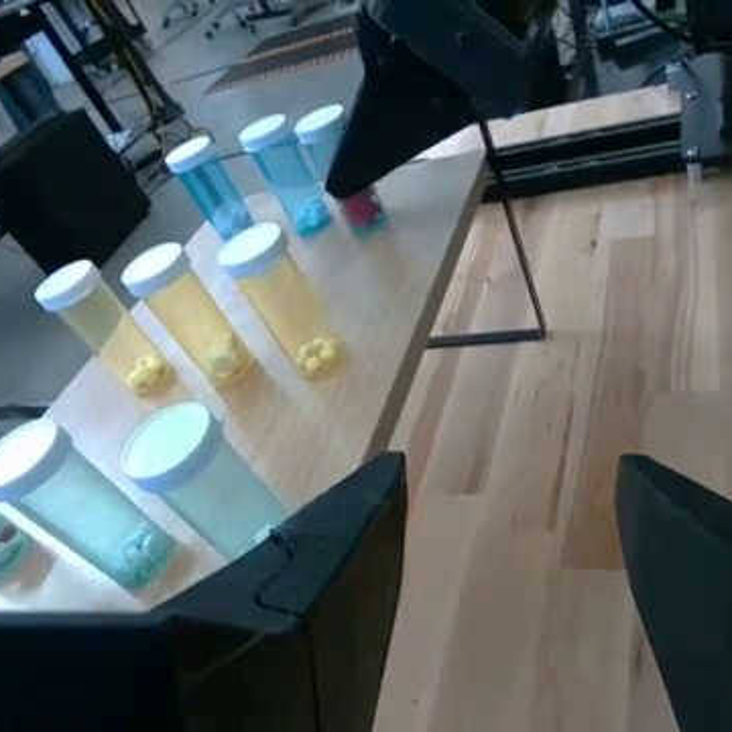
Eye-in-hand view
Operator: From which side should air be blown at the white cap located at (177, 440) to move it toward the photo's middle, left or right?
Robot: Left
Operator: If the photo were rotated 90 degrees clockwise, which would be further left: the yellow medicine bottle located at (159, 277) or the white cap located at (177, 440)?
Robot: The white cap
